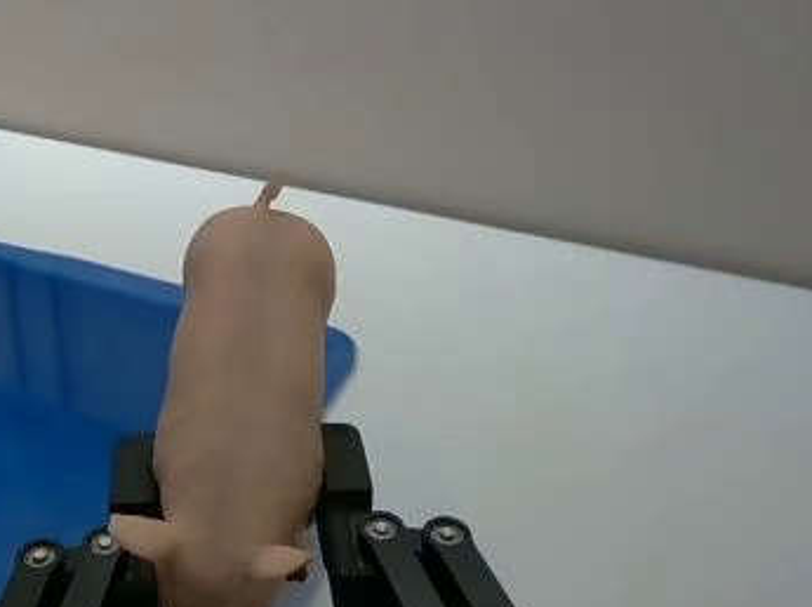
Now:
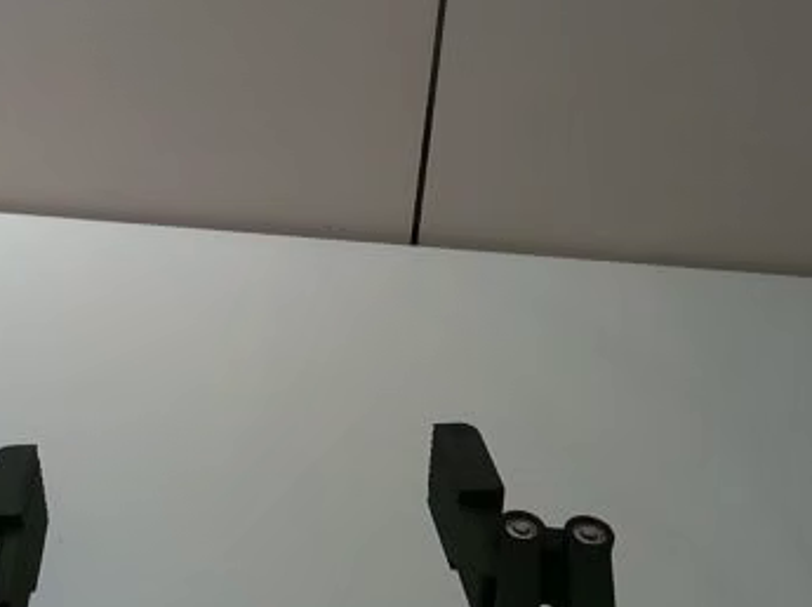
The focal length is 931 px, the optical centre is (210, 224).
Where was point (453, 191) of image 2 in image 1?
out of view
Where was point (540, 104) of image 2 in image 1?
out of view
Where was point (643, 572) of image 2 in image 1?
out of view
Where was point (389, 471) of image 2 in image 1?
out of view
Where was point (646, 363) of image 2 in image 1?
out of view
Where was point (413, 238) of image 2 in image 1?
out of view
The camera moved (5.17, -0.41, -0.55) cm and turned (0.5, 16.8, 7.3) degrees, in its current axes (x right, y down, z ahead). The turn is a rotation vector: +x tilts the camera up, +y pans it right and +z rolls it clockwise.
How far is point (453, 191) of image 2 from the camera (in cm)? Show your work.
In image 1: out of view, so can't triangulate
Depth ≈ 54.7 cm
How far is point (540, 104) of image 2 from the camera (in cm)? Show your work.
In image 1: out of view, so can't triangulate
Depth ≈ 51.4 cm
